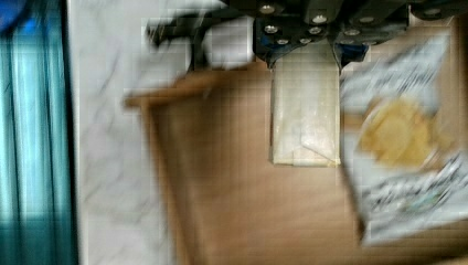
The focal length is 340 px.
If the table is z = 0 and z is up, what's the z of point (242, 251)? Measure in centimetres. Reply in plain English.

Its height is 2.5 centimeters.

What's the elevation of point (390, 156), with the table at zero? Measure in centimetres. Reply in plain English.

It's 5.9 centimeters up.

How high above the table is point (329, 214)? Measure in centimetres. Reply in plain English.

Its height is 2.2 centimeters.

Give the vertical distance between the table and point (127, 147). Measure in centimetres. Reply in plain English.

It's 0.0 centimeters up.

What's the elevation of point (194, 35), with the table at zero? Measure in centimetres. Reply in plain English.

Its height is 8.1 centimeters.

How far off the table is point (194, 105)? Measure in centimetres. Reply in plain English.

Its height is 2.8 centimeters.

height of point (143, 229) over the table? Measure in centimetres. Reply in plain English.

Its height is 0.0 centimeters.

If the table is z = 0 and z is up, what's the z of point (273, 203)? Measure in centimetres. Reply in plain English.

Its height is 2.4 centimeters.

